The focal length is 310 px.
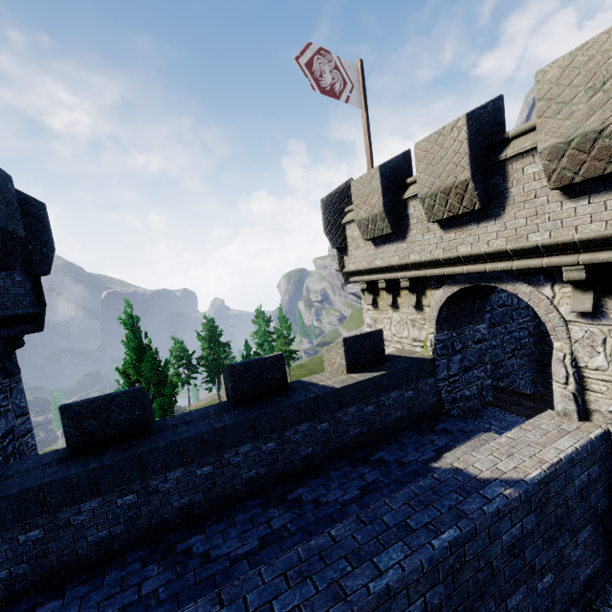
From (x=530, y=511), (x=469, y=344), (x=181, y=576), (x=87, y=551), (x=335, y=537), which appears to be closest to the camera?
(x=335, y=537)

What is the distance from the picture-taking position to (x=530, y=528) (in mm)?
4406

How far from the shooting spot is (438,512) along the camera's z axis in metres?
4.09

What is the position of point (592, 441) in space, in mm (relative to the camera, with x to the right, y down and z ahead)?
(4826, 2280, 5156)

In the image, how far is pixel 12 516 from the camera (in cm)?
471

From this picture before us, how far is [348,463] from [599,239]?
6.32m

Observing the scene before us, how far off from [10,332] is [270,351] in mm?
34855

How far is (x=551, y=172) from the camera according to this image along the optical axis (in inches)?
193

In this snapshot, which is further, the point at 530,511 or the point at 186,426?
the point at 186,426

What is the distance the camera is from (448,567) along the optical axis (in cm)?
367

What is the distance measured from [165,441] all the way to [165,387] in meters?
6.27

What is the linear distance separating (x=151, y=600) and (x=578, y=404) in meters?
7.81

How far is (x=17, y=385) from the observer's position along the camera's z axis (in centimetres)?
692

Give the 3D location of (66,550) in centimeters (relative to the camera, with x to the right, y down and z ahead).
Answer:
(-393, 401, 502)

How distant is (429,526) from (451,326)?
5.95 m

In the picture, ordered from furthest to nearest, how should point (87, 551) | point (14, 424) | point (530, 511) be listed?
point (14, 424) > point (87, 551) > point (530, 511)

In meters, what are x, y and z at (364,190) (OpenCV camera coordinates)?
(1.68, -3.30, 8.77)

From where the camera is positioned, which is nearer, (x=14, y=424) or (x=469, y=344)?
(x=14, y=424)

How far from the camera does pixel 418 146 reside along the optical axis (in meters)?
6.89

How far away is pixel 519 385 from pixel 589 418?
27.5ft

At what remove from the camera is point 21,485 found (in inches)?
191

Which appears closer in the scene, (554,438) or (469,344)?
(554,438)

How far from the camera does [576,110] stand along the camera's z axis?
439 cm
